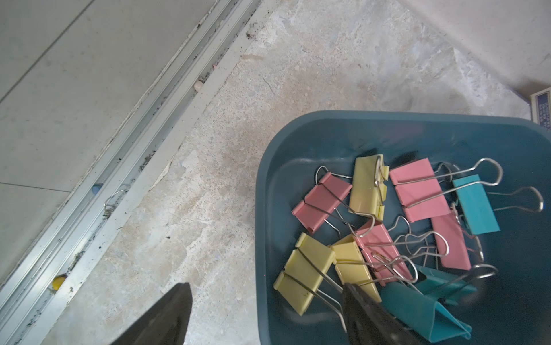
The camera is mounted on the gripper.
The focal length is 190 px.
Going by the photo, to move the teal binder clip @ x=416, y=309 to where the pink clip @ x=318, y=198 is, would you go right or left?
left
To get to the teal binder clip @ x=416, y=309, does the yellow binder clip @ x=368, y=194 need to travel up or down in the frame?
down
right or left: which way should the yellow binder clip @ x=368, y=194 be moved, in this photo, to come into line with the gripper?
left
